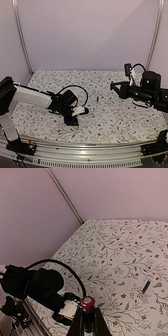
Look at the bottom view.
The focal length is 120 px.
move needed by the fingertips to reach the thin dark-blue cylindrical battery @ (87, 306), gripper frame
0.0 inches left, 0.6 inches up and 0.3 inches back in the hand's frame.
